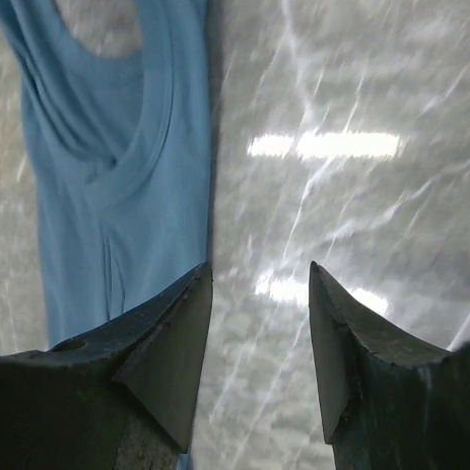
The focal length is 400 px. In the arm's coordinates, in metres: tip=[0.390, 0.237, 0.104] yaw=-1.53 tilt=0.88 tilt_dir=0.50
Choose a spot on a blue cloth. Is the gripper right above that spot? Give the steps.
Blue cloth: pixel (117, 130)
Spot straight below the gripper: (340, 241)
Gap right in the picture ~ -0.165 m
Gap up in the picture ~ 0.072 m
Picture right, in the arm's axes = (cos(yaw), sin(yaw)) = (cos(-1.53), sin(-1.53)) = (0.041, -0.999)
Picture up, in the arm's axes = (-sin(yaw), cos(yaw)) = (0.999, 0.041)
Move = gap right * picture right + gap up * picture up = -0.165 * (0.041, -0.999) + 0.072 * (0.999, 0.041) = (0.065, 0.168) m
Target = tip + move = (0.390, 0.237) + (0.065, 0.168) = (0.455, 0.405) m
Distance to move = sqrt(0.065**2 + 0.168**2) = 0.180 m
Lined up (within 0.02 m)? 0.180 >= 0.02, so no
